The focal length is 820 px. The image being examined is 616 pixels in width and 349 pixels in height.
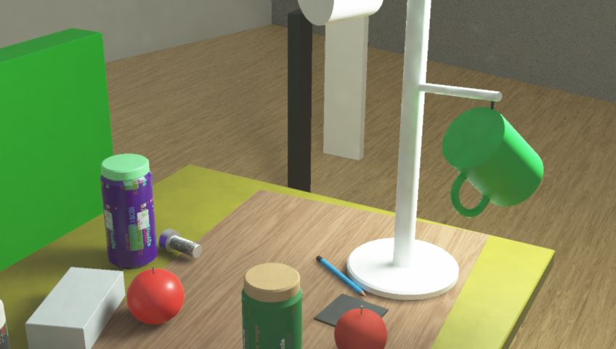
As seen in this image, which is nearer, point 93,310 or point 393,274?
point 93,310

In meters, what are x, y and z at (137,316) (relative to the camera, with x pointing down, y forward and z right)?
(0.170, 0.984, -0.204)

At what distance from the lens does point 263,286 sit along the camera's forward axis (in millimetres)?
825

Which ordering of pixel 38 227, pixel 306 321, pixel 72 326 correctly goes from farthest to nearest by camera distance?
1. pixel 38 227
2. pixel 306 321
3. pixel 72 326

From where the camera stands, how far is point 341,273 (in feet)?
3.63

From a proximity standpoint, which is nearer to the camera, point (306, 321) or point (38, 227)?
point (306, 321)

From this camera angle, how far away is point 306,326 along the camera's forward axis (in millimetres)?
1003

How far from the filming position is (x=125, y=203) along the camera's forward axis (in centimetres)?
108.2

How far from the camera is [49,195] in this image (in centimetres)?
225.1

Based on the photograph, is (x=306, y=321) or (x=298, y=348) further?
(x=306, y=321)

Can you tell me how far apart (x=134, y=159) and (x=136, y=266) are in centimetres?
14.7

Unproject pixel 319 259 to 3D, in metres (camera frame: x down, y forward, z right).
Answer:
(0.119, 1.144, 0.016)

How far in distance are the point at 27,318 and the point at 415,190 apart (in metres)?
0.51

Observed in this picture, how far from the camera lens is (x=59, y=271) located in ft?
3.68

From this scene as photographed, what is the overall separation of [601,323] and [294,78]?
117.4cm

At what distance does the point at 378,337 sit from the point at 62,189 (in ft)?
5.18

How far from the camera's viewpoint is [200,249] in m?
1.15

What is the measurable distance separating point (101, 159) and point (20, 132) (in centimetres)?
33.2

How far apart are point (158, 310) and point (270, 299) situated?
0.691 ft

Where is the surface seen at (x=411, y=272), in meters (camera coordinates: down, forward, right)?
(0.131, 1.099, 0.139)

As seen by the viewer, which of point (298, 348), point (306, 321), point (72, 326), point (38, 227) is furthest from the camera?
point (38, 227)

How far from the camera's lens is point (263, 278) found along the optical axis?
0.84 metres

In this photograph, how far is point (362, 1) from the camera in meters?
1.07
